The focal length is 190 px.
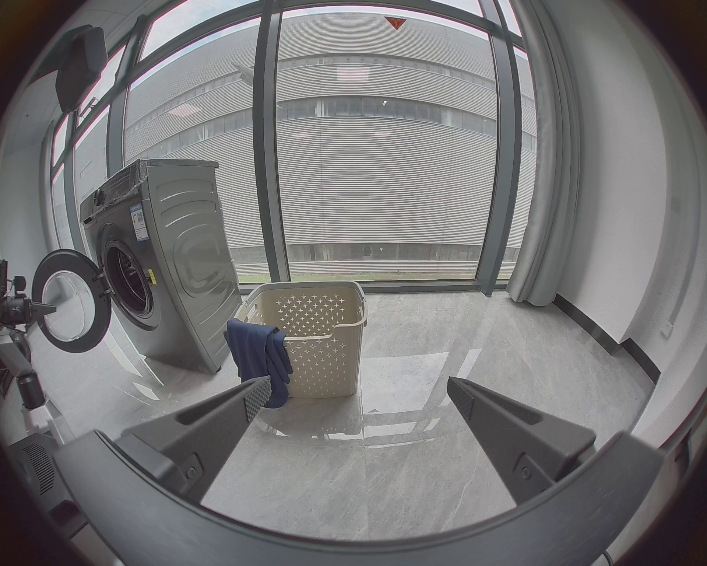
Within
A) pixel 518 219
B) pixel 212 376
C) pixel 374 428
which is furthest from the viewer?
pixel 518 219

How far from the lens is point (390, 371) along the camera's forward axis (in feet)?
2.385

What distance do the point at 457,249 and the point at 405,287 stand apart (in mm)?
471

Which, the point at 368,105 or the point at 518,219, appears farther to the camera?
the point at 518,219

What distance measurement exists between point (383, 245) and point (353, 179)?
0.458 m

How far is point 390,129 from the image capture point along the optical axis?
90.9 centimetres

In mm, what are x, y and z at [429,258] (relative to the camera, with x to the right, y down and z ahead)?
(532, -168, 1291)

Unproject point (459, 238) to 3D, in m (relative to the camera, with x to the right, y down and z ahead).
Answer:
(0.743, -0.310, 1.226)

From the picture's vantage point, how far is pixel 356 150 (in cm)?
96.4

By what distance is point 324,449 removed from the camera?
0.455 metres

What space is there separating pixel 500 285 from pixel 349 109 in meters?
1.630

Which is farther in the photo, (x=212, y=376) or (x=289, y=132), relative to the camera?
(x=289, y=132)

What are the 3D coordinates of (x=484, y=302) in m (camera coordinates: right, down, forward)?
(0.907, 0.140, 1.176)

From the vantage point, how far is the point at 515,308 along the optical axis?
1.079 m

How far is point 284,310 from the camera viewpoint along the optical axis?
0.709 m

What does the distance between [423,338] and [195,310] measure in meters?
0.998

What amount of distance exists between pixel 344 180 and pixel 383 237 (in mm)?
423

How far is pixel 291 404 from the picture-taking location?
0.593 metres

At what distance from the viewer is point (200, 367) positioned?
62.8cm

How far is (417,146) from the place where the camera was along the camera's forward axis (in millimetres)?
956

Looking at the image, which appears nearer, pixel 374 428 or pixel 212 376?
pixel 374 428

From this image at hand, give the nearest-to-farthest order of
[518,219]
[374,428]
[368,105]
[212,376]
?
1. [374,428]
2. [212,376]
3. [368,105]
4. [518,219]

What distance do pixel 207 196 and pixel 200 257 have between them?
24.7 cm
